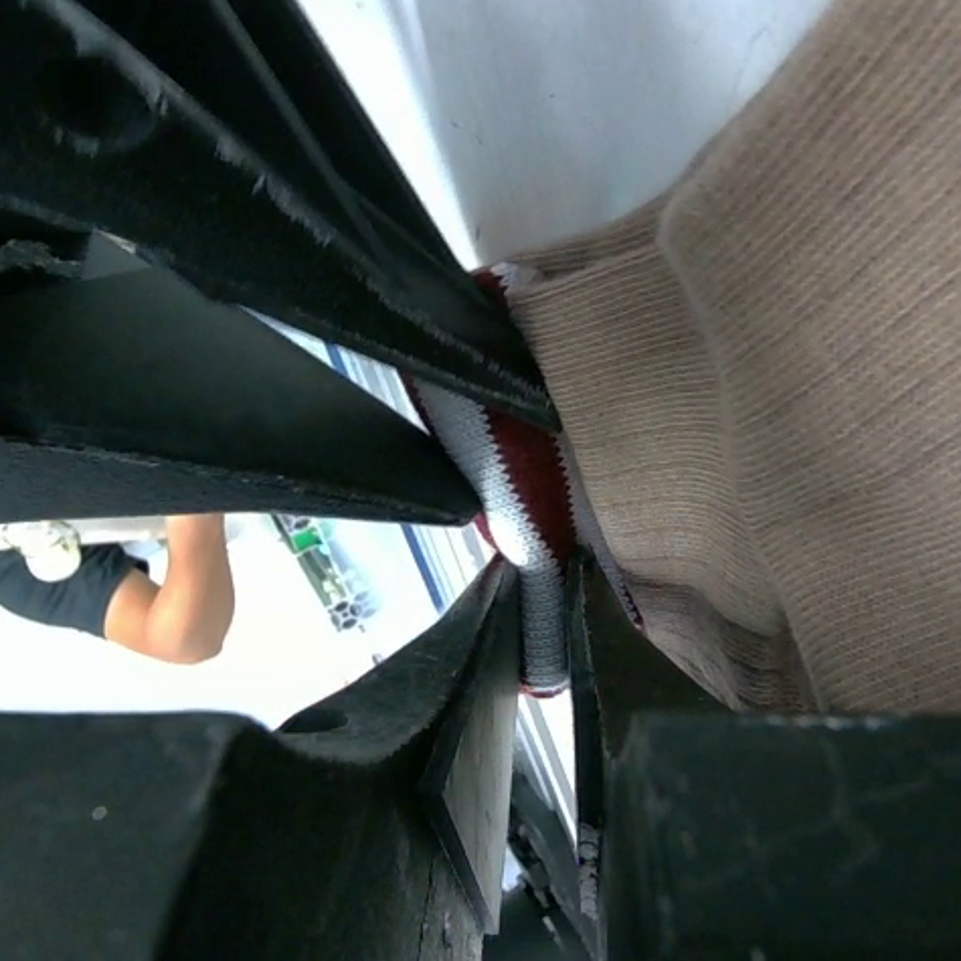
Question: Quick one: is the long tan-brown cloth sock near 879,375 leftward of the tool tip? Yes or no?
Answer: no

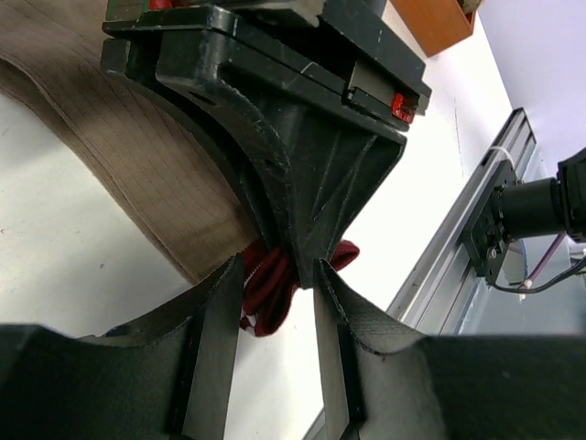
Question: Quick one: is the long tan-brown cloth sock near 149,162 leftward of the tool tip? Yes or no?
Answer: yes

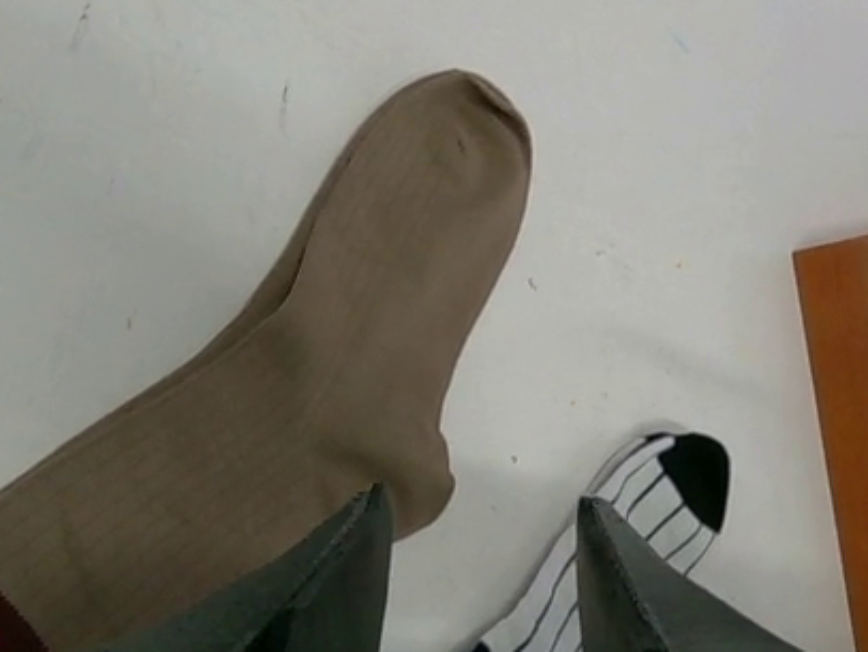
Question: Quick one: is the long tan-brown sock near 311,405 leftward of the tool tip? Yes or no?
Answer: yes

